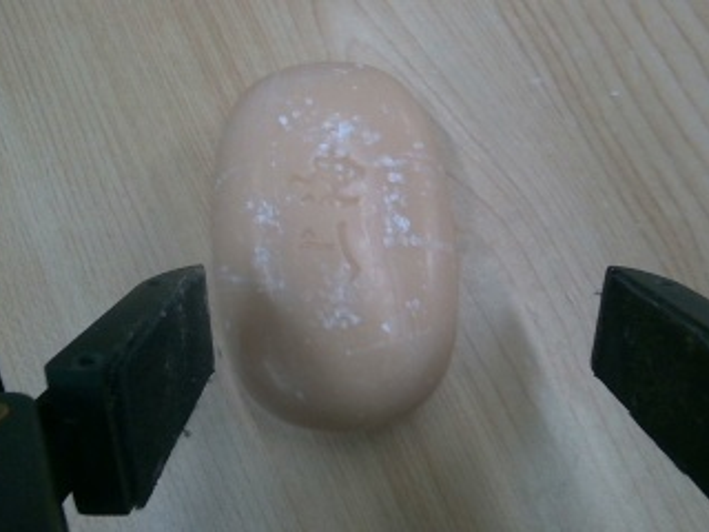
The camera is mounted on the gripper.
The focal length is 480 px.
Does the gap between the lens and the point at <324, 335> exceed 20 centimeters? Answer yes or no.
No.

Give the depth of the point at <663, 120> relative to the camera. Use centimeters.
13.7 centimeters.

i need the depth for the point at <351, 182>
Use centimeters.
10.7 centimeters.

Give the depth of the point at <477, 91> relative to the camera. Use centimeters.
14.1 centimeters.

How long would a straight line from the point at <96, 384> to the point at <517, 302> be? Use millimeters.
101 millimeters.

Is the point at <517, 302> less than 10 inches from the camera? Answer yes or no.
Yes.

